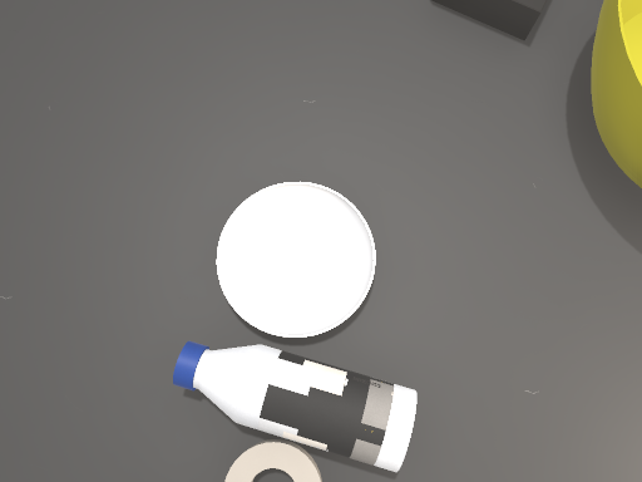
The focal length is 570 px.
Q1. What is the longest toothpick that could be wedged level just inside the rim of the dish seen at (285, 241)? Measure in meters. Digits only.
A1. 0.110

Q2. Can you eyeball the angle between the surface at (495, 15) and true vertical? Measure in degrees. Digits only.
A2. 0

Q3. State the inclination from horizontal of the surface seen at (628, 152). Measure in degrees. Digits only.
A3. 71

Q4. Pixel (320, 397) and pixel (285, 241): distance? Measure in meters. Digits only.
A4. 0.122

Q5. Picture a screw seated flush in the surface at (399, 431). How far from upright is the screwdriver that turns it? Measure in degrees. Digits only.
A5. 1

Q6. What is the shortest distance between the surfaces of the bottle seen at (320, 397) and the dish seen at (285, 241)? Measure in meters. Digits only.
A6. 0.010

